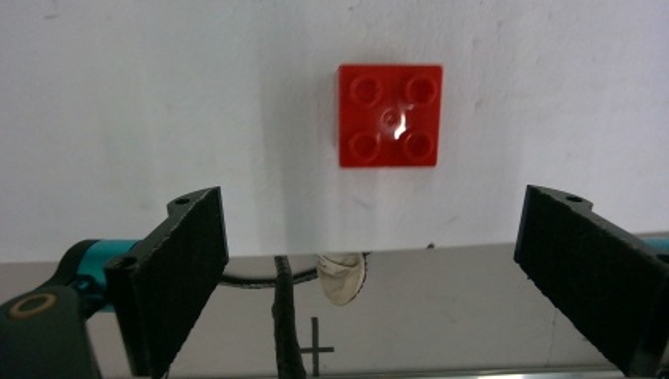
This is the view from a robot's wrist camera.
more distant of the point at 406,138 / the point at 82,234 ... The point at 82,234
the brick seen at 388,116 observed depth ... 10.7 cm
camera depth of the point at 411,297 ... 73.1 cm
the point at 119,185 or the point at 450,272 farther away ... The point at 450,272
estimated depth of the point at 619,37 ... 14.2 cm
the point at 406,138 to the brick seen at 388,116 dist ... 0.9 cm
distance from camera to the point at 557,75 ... 14.5 cm
